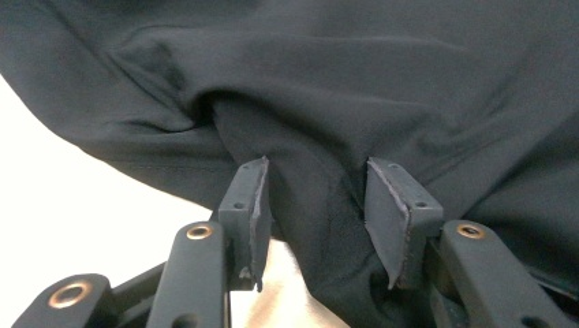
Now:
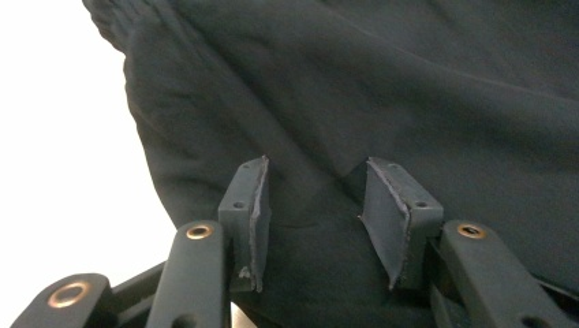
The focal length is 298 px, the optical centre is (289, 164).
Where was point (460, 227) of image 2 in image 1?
on the gripper
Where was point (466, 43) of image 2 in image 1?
[553, 74]
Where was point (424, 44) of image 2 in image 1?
[505, 74]
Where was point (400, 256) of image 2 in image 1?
on the gripper
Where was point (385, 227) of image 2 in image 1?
on the gripper
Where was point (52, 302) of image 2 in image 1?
on the gripper
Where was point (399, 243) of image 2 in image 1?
on the gripper
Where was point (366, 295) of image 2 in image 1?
moved
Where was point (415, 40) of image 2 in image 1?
[497, 69]
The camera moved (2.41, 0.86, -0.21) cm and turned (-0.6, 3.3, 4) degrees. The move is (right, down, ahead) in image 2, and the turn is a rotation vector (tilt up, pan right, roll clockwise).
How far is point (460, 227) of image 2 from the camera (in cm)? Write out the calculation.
Same point in image 1: it moves with the camera, so can't triangulate
Depth ≈ 6.7 cm
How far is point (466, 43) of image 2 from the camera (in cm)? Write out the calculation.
Same point in image 1: (553, 74)
Lens distortion: small
With the camera's turn undone = (553, 74) rotated by (0.6, -3.3, -4) degrees = (518, 58)
Parallax in x = 518 - 466 = 52 px
Pixels from centre = 518 - 289 = 229 px
Depth = (focal length * move right - pixels from centre * move ahead) / parallax = (298 * 2.41 - 229 * (-0.21)) / 52 = (718.18 - (-48.09)) / 52 = 766.27 / 52 = 14.7 cm
